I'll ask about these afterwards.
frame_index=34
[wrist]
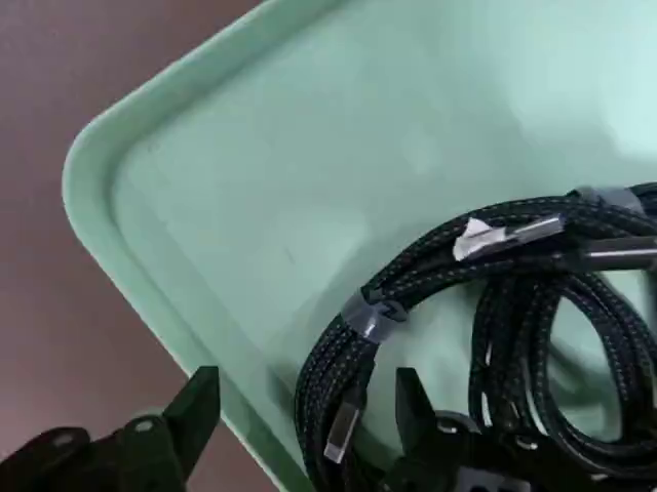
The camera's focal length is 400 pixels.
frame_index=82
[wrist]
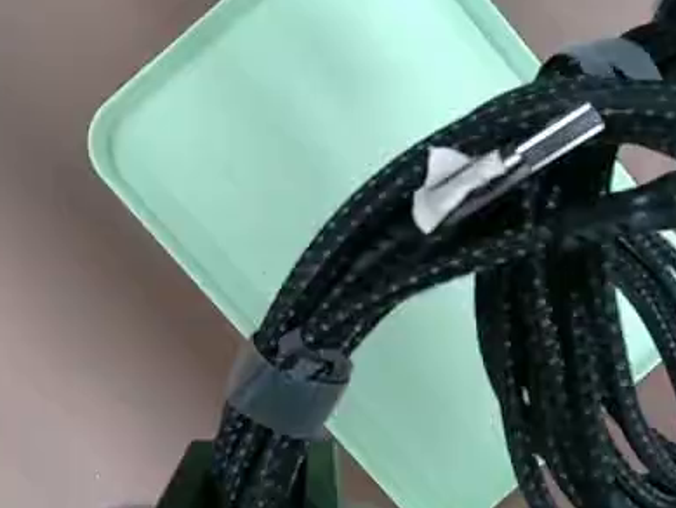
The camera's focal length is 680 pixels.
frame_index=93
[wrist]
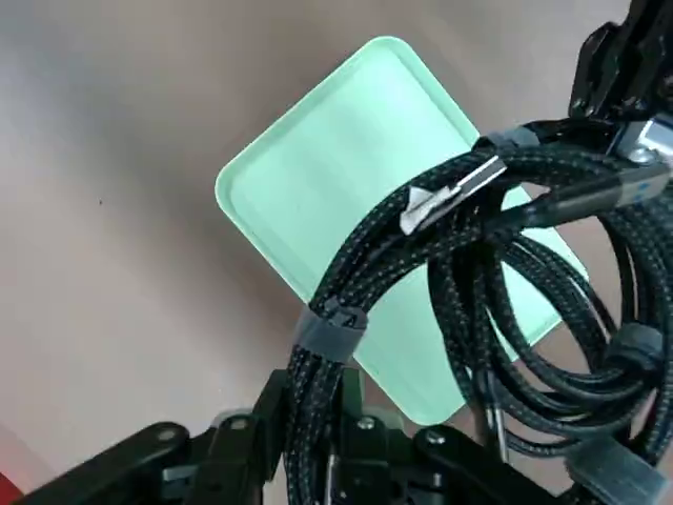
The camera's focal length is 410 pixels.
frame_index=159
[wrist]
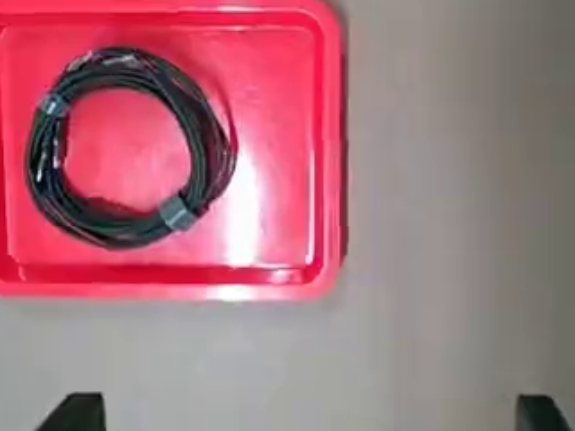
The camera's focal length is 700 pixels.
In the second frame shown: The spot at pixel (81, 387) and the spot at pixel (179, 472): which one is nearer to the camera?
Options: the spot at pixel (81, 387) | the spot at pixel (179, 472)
the spot at pixel (179, 472)
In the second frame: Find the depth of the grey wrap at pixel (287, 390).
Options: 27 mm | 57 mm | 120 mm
120 mm
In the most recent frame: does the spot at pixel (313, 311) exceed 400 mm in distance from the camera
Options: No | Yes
Yes
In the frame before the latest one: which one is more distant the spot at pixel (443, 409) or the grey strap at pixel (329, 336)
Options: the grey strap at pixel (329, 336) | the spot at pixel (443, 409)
the spot at pixel (443, 409)
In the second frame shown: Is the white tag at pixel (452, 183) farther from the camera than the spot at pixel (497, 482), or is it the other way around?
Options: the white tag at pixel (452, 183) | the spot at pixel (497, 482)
the spot at pixel (497, 482)
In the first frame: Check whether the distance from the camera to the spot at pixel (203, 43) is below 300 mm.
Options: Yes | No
Yes
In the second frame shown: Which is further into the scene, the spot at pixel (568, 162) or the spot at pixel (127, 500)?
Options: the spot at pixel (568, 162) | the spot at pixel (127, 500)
the spot at pixel (127, 500)
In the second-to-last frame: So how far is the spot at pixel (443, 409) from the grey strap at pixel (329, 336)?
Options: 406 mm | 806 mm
406 mm
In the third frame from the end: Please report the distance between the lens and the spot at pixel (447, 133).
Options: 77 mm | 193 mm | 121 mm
121 mm
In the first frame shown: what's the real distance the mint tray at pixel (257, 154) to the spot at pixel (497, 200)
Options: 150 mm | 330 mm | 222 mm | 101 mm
101 mm
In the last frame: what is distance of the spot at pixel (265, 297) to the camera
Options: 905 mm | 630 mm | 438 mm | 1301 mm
630 mm
